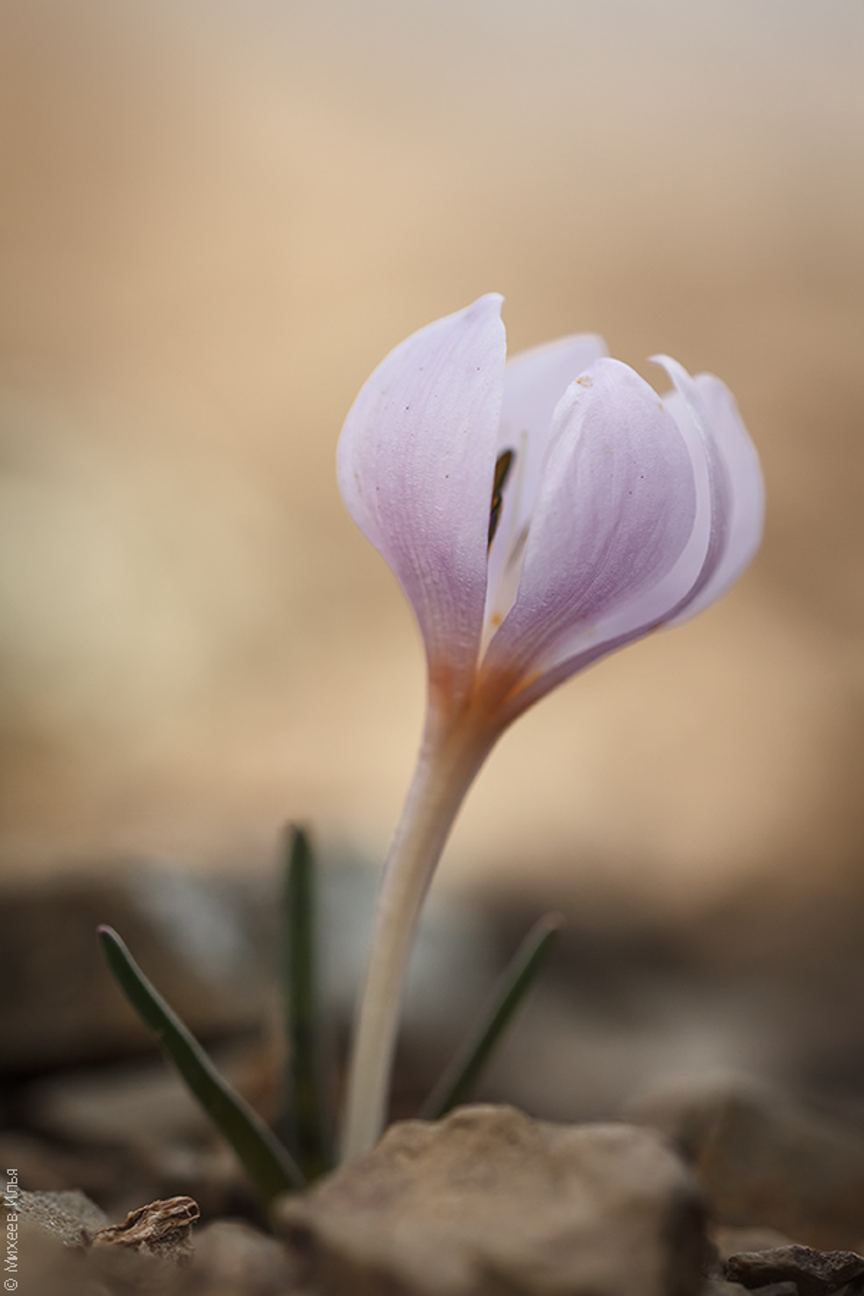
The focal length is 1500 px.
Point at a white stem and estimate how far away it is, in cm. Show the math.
Pixel: (399, 920)
Endpoints: (347, 1154), (451, 730)
Size in pixels = sqrt((451 - 347)**2 + (1154 - 730)**2) = 437 px
Actual size ~ 3.9 cm
Depth = focal length * actual size / size in pixels = 1500 * 3.9 / 437 = 13.4 cm
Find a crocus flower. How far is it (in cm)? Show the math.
Pixel: (523, 560)
Endpoints: (350, 1154), (598, 342)
Size in pixels = sqrt((598 - 350)**2 + (1154 - 342)**2) = 849 px
Actual size ~ 7.0 cm
Depth = focal length * actual size / size in pixels = 1500 * 7.0 / 849 = 12.4 cm
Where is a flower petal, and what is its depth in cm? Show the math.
Pixel: (434, 473)
Endpoints: (434, 671), (439, 320)
Size in pixels = sqrt((439 - 434)**2 + (671 - 320)**2) = 351 px
Actual size ~ 2.8 cm
Depth = focal length * actual size / size in pixels = 1500 * 2.8 / 351 = 12.0 cm
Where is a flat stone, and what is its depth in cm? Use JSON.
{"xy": [62, 1216], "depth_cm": 11.5}
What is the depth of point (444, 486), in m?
0.119
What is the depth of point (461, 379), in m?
0.118
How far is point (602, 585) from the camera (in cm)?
12.3
